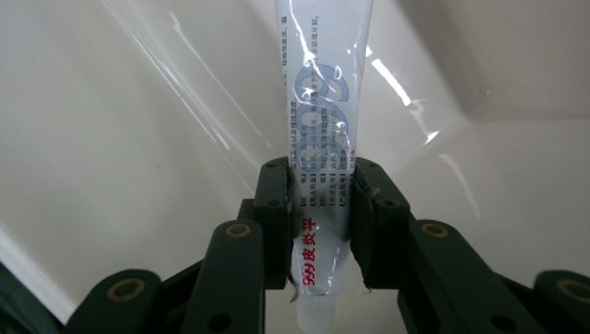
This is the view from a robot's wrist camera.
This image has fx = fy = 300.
[request] What is the depth value of the soft white tube? Reply in plain English.
[reply] Roughly 8.8 cm from the viewpoint.
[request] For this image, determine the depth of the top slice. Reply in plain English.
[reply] I'd need a view that shows the top slice, and this one doesn't.
